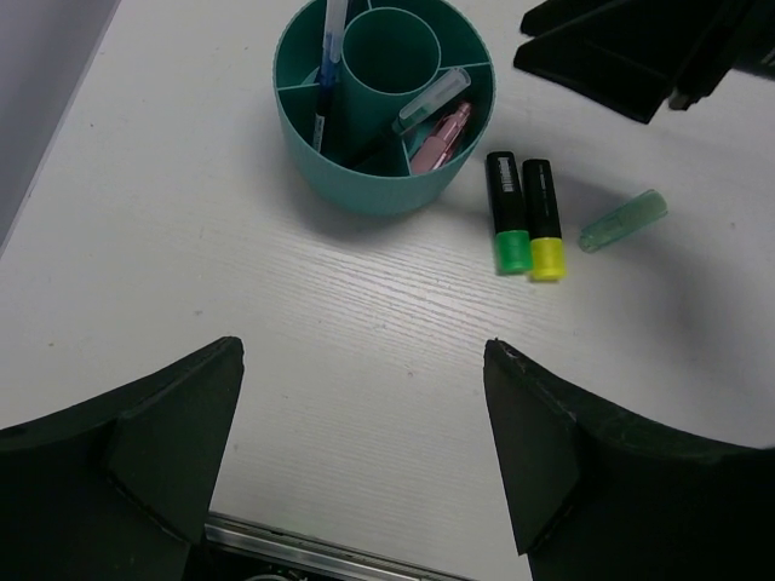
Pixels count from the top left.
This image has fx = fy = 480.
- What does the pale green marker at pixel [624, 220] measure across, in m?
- 0.025 m
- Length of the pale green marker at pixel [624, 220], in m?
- 0.086 m
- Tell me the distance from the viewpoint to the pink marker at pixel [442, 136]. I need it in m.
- 0.352 m
